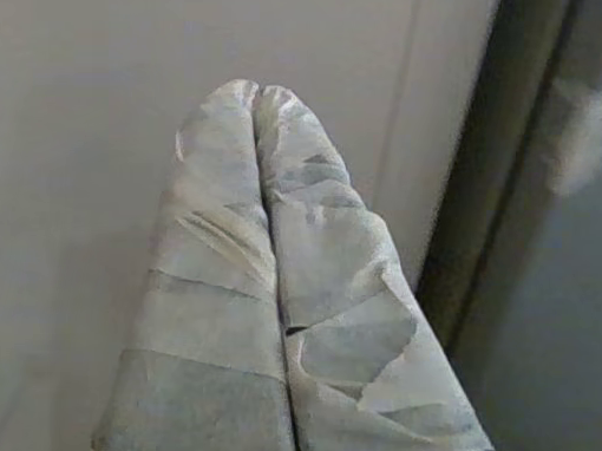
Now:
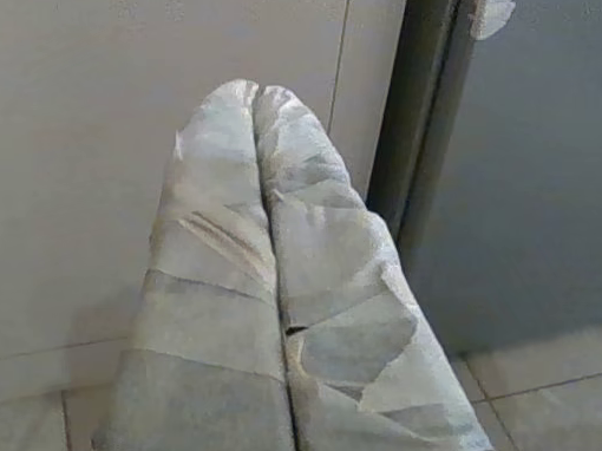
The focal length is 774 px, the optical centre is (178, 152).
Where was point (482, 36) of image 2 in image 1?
[565, 191]
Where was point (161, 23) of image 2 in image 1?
[153, 169]
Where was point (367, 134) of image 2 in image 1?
[404, 268]
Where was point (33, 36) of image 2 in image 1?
out of view
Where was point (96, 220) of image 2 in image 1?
[77, 379]
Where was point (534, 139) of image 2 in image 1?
out of view
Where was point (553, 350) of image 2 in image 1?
out of view
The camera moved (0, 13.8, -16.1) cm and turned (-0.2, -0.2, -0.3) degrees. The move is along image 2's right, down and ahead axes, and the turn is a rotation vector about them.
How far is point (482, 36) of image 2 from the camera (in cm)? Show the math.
Match in image 1: (565, 191)
Lens distortion: small
With the camera's turn undone = (565, 191) rotated by (0.2, 0.2, 0.3) degrees = (568, 190)
Parallax in y = 190 - 36 = 154 px
Pixels from centre = 190 - 152 = 38 px
Depth = (focal length * move down - pixels from centre * move ahead) / parallax = (774 * 13.8 - 38 * (-16.1)) / 154 = (10681.2 - (-611.8)) / 154 = 11293 / 154 = 73.3 cm
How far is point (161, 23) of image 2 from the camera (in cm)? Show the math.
Match in image 1: (153, 169)
Lens distortion: small
With the camera's turn undone = (153, 169) rotated by (0.2, 0.2, 0.3) degrees = (156, 166)
Parallax in y = 166 - 23 = 143 px
Pixels from centre = 166 - 152 = 14 px
Depth = (focal length * move down - pixels from centre * move ahead) / parallax = (774 * 13.8 - 14 * (-16.1)) / 143 = (10681.2 - (-225.4)) / 143 = 10906.6 / 143 = 76.3 cm
